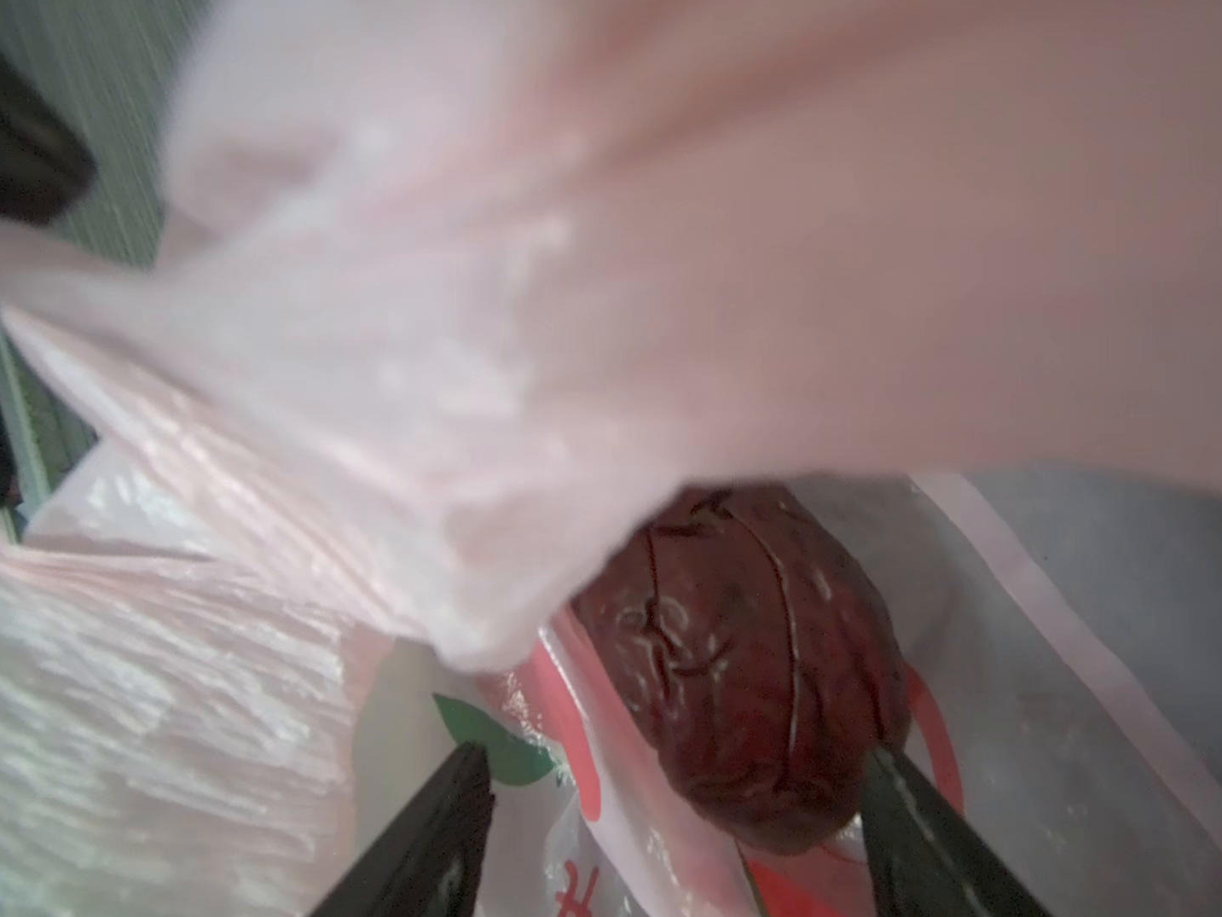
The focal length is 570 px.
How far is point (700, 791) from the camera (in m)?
0.101
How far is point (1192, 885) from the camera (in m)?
0.126
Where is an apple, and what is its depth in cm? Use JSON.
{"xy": [749, 671], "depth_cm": 10.1}
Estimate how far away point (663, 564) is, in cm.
10.5
